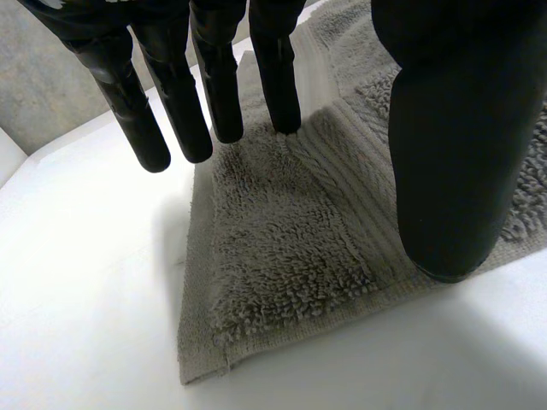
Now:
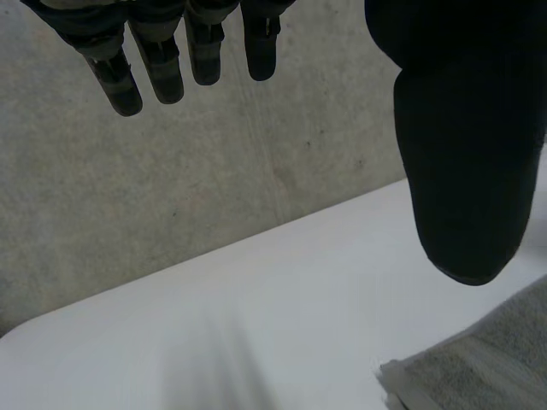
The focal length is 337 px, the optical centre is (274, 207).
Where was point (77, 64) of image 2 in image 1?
out of view
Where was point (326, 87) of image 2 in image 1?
out of view
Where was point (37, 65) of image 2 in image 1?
out of view
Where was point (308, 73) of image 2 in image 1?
out of view
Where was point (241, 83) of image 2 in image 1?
out of view
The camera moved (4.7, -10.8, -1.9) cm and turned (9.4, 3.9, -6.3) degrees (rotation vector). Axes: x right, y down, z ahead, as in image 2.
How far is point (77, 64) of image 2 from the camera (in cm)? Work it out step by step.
Match in image 1: out of view, so can't triangulate
Depth by eye ≈ 55.2 cm
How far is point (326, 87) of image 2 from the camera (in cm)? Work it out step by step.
Match in image 1: out of view, so can't triangulate
Depth by eye ≈ 70.3 cm
